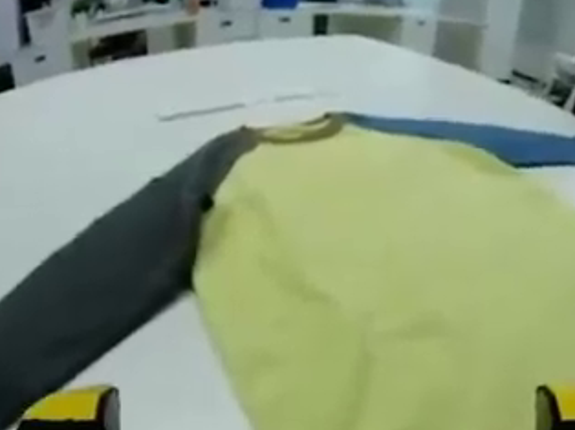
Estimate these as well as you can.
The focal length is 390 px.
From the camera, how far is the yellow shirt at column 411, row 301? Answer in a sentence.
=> The yellow shirt at column 411, row 301 sits about 23.3 cm away.
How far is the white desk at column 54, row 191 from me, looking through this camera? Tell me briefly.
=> Close to 36.4 cm.
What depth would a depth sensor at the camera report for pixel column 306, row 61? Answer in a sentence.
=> I'd estimate 82.9 cm.
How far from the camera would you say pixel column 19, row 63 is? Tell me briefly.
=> Maybe 174.1 cm.
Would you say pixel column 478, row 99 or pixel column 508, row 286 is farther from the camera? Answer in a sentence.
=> Pixel column 478, row 99 is the more distant one.
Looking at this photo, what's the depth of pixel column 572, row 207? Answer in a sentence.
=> That's 32.4 cm.
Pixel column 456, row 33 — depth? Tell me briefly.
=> Looks like 365.7 cm.
